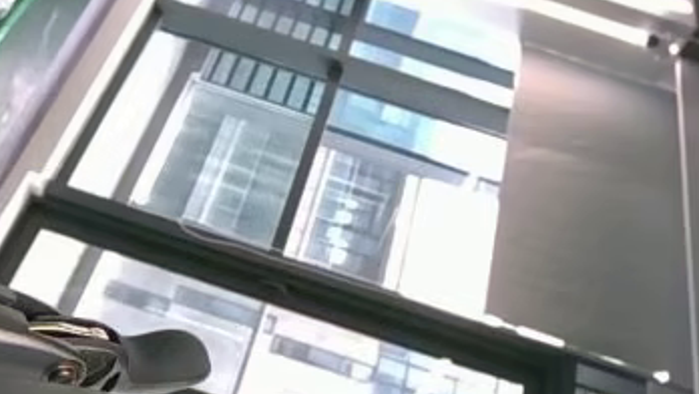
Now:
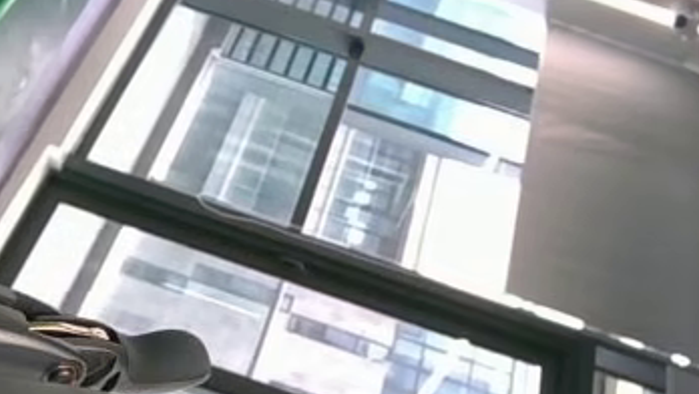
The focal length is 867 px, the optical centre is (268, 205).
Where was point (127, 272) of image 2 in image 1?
[109, 296]
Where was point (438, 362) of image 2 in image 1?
[422, 382]
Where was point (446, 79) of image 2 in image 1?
[425, 100]
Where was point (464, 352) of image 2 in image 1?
[448, 371]
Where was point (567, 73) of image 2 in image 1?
[542, 94]
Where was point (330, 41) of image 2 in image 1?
[309, 64]
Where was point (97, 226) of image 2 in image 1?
[78, 251]
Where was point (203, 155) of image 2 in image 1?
[184, 178]
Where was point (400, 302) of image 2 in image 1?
[382, 323]
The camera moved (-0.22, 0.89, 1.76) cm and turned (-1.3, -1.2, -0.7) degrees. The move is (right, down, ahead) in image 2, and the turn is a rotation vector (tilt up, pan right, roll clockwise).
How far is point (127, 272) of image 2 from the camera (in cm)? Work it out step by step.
Match in image 1: (109, 296)
Lens distortion: small
With the camera's turn undone = (109, 296) rotated by (1.3, 1.2, 0.7) degrees = (127, 274)
Shift in y = 274 − 272 = 2 px, too small to triangulate
Estimated depth ≈ 314.6 cm
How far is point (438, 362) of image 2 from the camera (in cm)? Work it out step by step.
Match in image 1: (422, 382)
Lens distortion: small
With the camera's turn undone = (422, 382) rotated by (1.3, 1.2, 0.7) degrees = (438, 364)
Shift in y = 364 − 362 = 2 px, too small to triangulate
Estimated depth ≈ 298.4 cm
